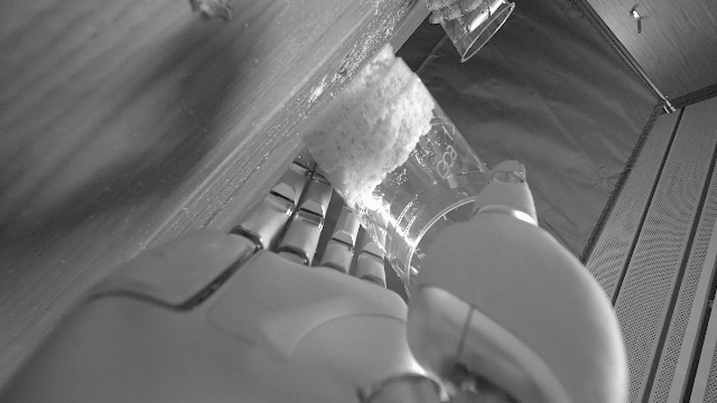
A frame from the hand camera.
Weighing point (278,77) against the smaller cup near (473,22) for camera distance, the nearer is point (278,77).
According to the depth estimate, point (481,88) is 730 millimeters from the camera.
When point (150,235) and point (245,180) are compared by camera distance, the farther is point (245,180).
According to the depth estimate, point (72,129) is 86 millimeters from the camera.
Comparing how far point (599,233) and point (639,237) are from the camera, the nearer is point (599,233).
